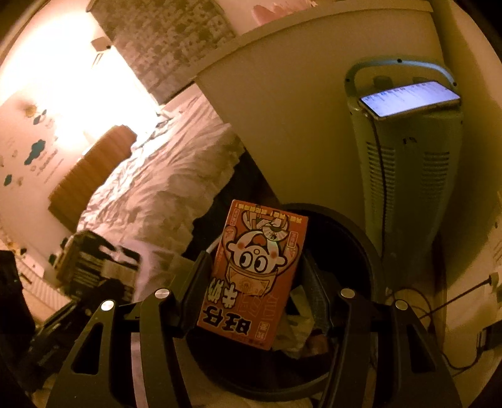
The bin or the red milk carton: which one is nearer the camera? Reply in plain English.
The bin and the red milk carton differ in depth, and the closer of them is the red milk carton.
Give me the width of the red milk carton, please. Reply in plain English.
The red milk carton is approximately 4.9 cm in width.
